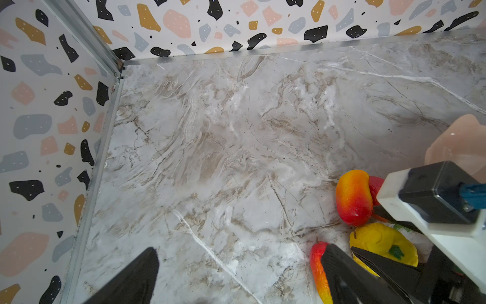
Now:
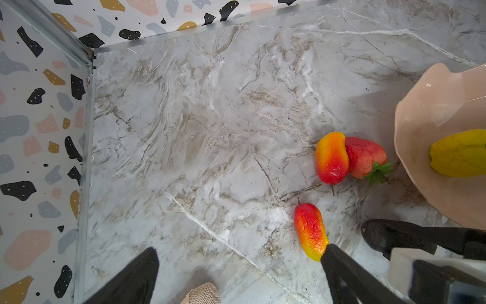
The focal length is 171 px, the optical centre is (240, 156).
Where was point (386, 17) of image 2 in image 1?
[408, 64]
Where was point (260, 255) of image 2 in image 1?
[270, 294]
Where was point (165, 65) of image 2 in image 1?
[190, 84]
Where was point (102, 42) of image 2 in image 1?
[133, 56]
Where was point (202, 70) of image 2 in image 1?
[226, 92]
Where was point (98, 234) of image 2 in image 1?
[97, 245]
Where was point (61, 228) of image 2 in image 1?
[60, 233]
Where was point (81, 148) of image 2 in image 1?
[95, 152]
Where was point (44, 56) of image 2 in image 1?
[78, 63]
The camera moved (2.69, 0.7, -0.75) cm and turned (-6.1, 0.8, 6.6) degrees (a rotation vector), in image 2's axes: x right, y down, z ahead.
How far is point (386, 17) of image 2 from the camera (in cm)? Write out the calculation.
Match in image 1: (408, 64)
Lens distortion: small, but non-square pixels can throw off triangulation
Estimated depth ≈ 36.5 cm
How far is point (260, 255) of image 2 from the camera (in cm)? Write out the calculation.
Match in image 1: (270, 294)
Lens distortion: small, but non-square pixels can throw off triangulation
Estimated depth ≈ 27.4 cm
